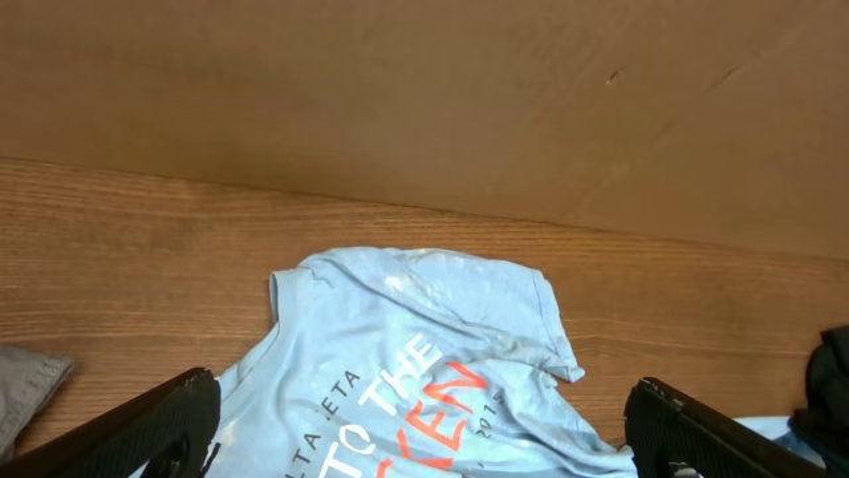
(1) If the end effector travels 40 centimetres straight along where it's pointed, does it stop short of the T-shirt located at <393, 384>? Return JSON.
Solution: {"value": false}
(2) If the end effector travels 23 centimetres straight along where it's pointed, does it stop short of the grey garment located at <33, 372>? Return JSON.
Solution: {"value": false}
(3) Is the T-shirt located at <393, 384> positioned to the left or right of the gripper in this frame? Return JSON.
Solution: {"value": "left"}
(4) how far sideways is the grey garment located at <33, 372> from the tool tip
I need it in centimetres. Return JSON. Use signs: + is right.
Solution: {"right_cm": -25.7}
